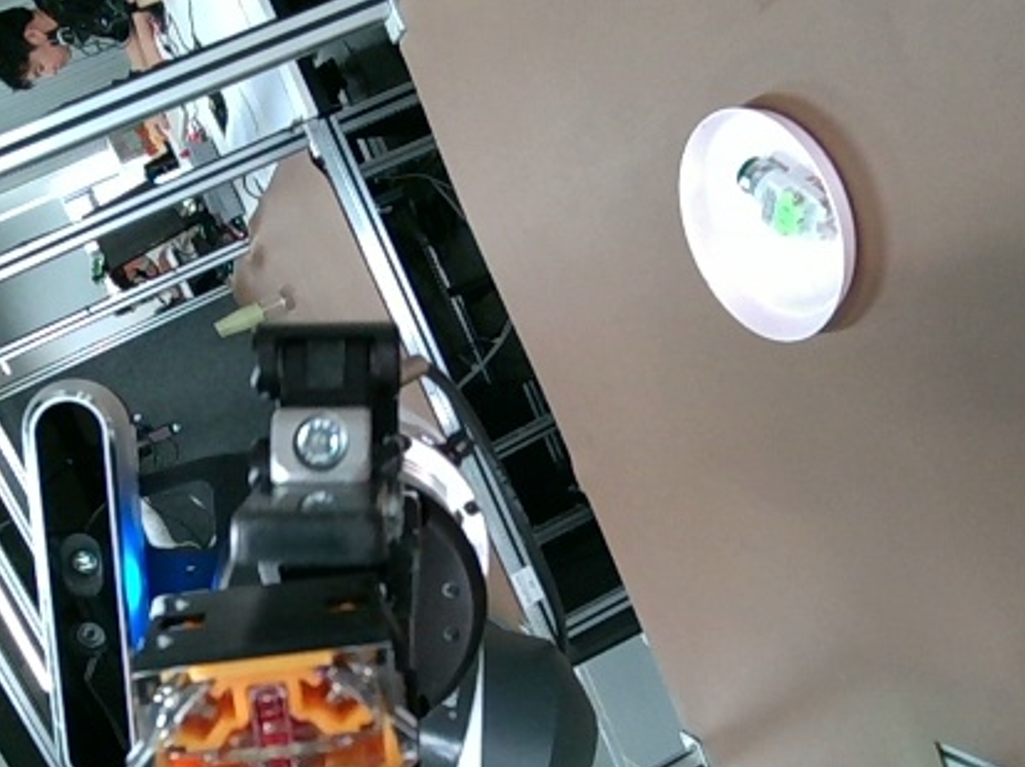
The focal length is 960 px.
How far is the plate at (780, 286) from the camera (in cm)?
72.2
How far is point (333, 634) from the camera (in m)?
0.136
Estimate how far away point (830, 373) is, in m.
0.759
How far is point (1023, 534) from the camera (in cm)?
65.0
